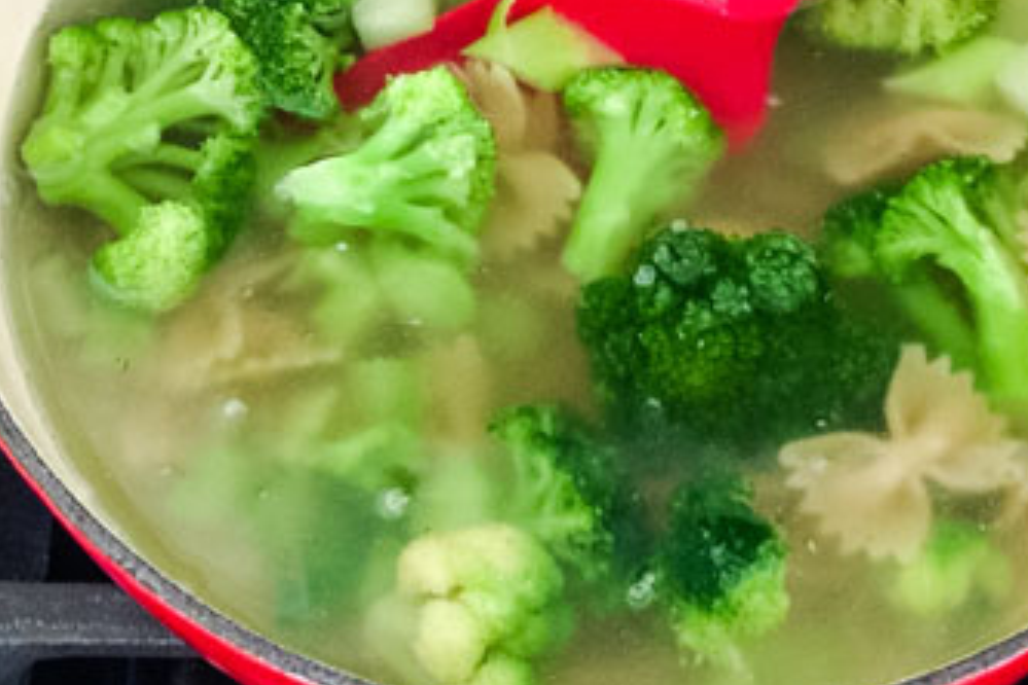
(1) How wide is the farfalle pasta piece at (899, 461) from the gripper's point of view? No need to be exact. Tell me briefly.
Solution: Maybe 3 centimeters.
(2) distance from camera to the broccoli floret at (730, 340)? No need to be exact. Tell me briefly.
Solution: Approximately 59 centimeters.
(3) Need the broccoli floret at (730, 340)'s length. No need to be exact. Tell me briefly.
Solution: Best guess, 6 centimeters.
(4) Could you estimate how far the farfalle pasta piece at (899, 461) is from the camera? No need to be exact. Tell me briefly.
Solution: Around 59 centimeters.
